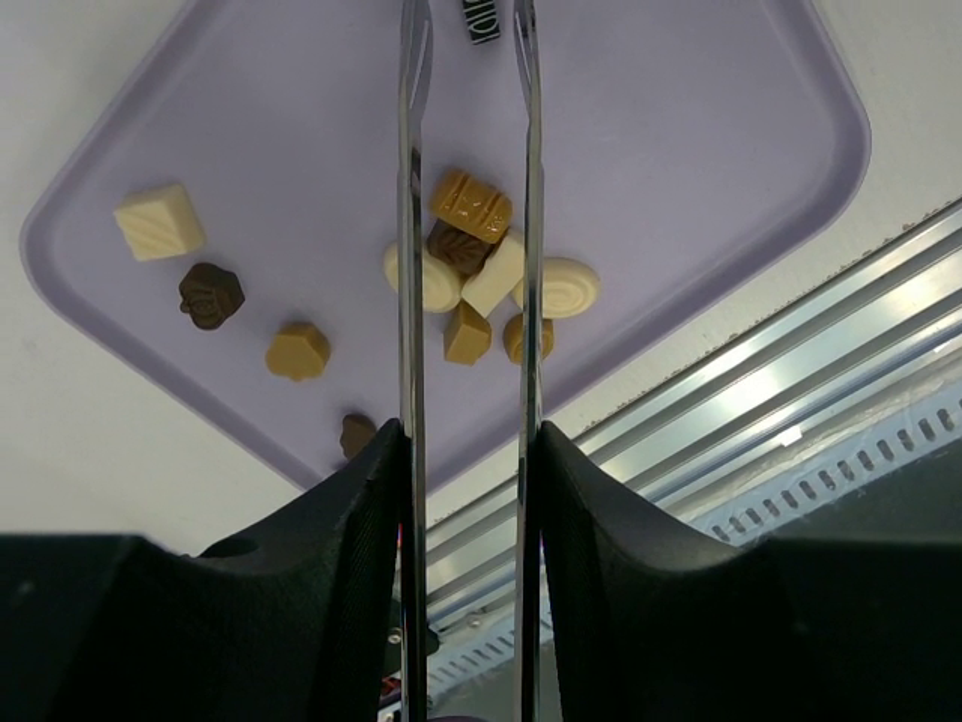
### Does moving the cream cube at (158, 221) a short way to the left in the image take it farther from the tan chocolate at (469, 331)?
Yes

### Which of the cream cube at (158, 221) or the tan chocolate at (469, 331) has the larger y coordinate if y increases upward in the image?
The cream cube

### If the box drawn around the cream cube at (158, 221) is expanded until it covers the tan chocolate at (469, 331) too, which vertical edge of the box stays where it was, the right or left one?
Left

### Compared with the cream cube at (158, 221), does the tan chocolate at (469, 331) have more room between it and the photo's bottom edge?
No

